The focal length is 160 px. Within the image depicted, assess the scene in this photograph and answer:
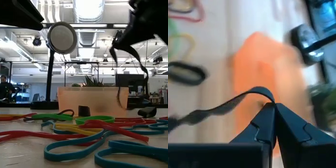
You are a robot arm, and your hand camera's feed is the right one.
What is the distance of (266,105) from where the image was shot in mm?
99

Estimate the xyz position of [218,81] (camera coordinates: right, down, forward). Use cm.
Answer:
(-5.3, -0.3, 25.8)

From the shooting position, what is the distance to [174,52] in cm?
22.8

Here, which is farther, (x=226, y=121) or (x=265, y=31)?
(x=265, y=31)

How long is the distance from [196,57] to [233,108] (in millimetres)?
98

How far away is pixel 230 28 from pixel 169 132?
20.9 cm

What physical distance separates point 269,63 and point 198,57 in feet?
0.51

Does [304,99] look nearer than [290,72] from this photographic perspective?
Yes

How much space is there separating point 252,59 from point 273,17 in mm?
175

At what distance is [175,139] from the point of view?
19.6cm

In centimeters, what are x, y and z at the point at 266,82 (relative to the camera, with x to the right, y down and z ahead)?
(3.1, -0.3, 33.1)

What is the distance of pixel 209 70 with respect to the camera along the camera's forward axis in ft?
0.83

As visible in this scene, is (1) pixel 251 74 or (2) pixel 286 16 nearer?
(1) pixel 251 74

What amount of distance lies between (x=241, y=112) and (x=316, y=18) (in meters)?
0.51

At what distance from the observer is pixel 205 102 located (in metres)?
0.23

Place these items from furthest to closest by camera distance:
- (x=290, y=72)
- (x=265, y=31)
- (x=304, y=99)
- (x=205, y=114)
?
(x=265, y=31)
(x=290, y=72)
(x=304, y=99)
(x=205, y=114)

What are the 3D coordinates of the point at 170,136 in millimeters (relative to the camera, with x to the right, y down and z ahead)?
(-96, 62, 194)

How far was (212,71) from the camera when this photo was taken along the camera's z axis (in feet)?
0.84

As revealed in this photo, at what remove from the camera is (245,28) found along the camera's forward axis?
0.34 meters

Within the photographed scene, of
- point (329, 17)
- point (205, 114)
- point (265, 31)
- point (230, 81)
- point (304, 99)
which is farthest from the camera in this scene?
point (329, 17)

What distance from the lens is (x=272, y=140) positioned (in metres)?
0.06

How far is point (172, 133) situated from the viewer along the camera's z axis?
196mm

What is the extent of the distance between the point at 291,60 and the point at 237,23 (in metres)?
0.14
